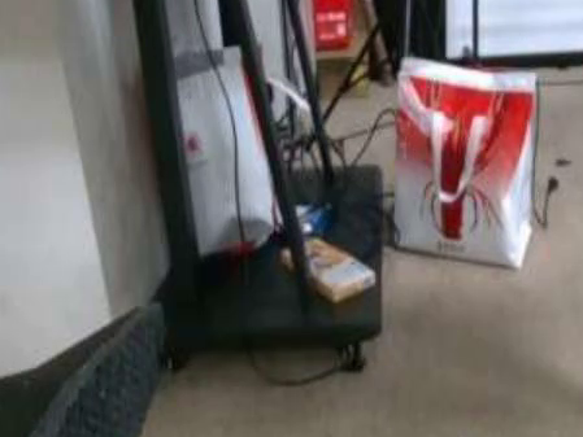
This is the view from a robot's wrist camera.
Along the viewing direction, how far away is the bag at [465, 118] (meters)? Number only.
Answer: 1.256
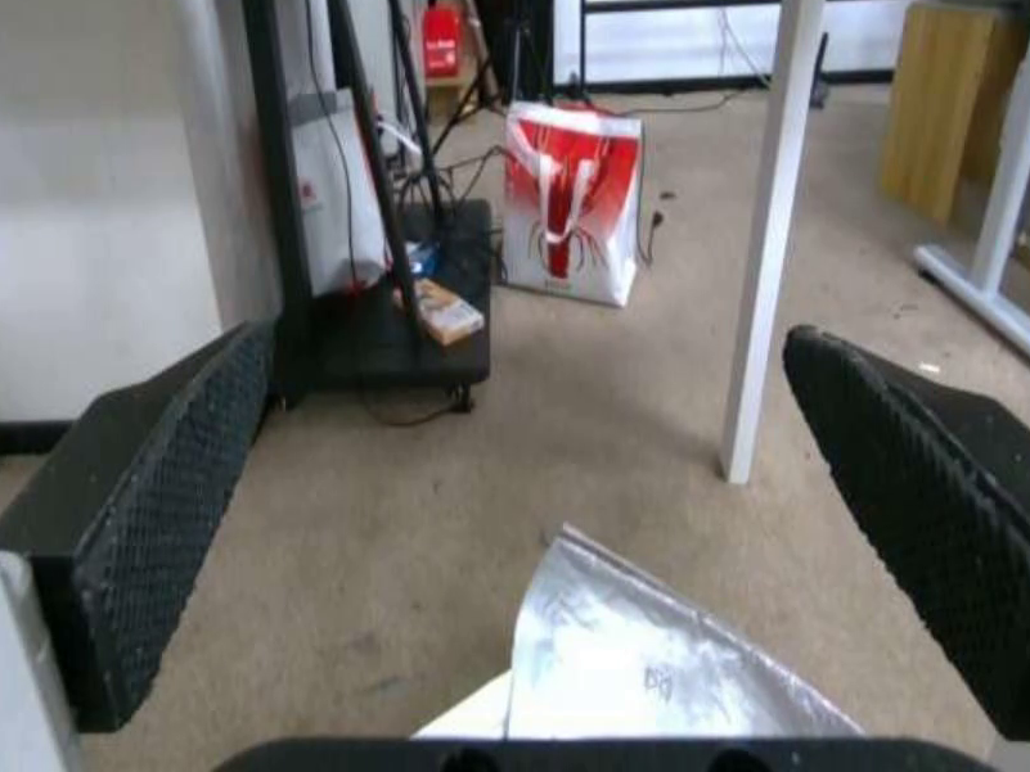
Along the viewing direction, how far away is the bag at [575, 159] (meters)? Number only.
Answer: 1.274
